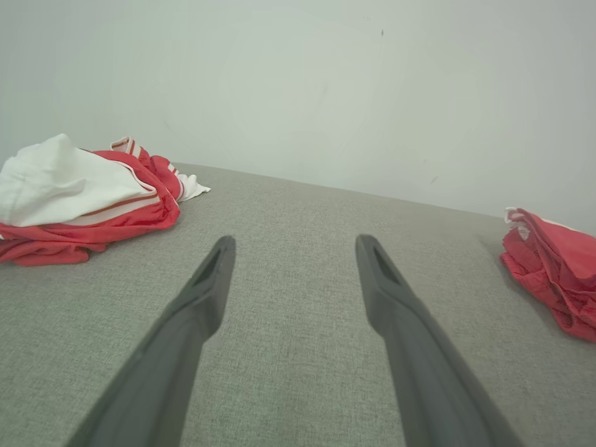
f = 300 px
Operator: How far does the camera sit from the spot at 555,295? Measure in cm. Roughly is fine. Answer in JSON.
Robot: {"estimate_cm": 27}
Operator: which is deeper the spot at 477,293 or the spot at 404,148
Answer in JSON.
Robot: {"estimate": "spot at 404,148"}
Operator: From where this photo was taken, how far away is the garment near 590,292? Measure in cm. Roughly is fine. Answer in JSON.
Robot: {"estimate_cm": 24}
Operator: What's the range from the camera to the spot at 531,259? Measure in cm. Roughly is fine. Answer in JSON.
Robot: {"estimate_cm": 30}
